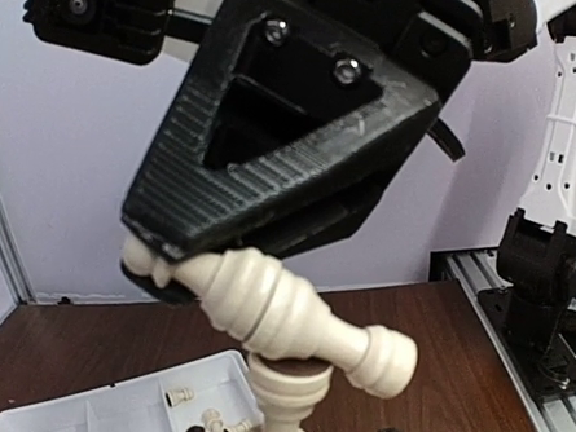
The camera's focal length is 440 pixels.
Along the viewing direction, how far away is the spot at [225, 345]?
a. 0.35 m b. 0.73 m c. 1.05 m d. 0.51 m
d

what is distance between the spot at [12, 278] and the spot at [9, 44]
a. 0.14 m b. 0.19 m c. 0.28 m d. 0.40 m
d

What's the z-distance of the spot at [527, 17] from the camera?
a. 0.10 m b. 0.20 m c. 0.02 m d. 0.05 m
b

